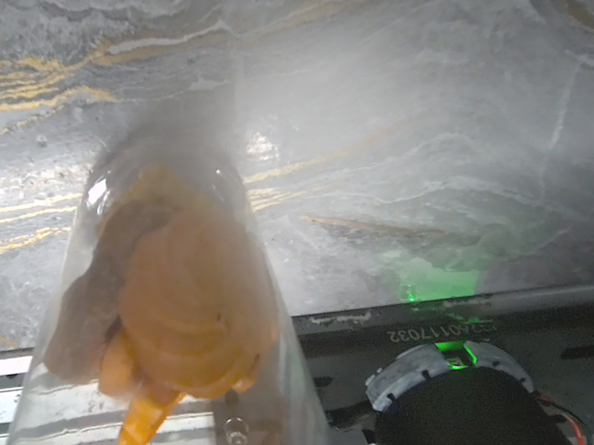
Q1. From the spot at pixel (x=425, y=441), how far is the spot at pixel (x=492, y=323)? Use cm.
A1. 5.5

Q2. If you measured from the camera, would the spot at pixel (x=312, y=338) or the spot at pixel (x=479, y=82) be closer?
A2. spot at pixel (x=479, y=82)

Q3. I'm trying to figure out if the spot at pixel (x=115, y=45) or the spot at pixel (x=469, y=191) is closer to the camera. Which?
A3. spot at pixel (x=115, y=45)

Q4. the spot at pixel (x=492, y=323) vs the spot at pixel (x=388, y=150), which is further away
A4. spot at pixel (x=492, y=323)

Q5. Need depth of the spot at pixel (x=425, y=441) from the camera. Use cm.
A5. 18.5

